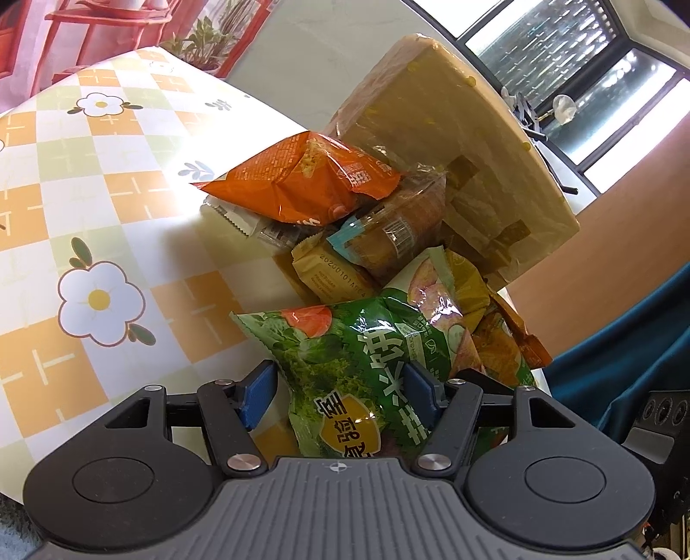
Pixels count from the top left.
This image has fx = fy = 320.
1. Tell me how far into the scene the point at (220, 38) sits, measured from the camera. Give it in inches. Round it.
I'd estimate 34 inches.
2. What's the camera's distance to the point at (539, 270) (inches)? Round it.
26 inches from the camera.
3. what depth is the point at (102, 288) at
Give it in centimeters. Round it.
Close to 14 centimeters.
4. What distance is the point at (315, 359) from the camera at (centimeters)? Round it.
It's 13 centimeters away.
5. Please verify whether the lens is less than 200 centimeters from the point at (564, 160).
yes
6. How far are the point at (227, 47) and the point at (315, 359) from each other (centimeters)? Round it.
Roughly 134 centimeters in a straight line.
